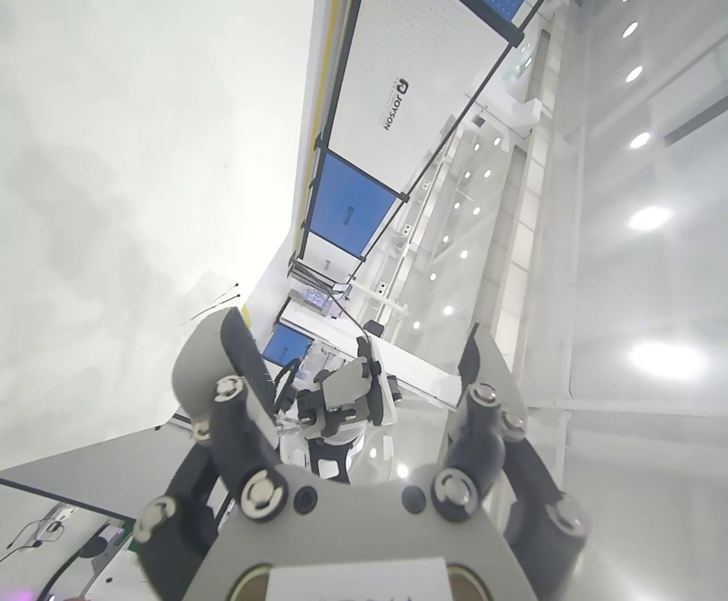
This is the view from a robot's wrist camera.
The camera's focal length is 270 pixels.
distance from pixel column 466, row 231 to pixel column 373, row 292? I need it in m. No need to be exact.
2.50 m.

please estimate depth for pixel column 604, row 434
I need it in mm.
2712 mm.

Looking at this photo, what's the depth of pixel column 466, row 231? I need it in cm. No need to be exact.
581 cm.

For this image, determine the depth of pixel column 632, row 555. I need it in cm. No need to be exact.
213 cm.

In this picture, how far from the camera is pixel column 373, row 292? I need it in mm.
5955 mm.

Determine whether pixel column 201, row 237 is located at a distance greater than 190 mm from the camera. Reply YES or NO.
YES.

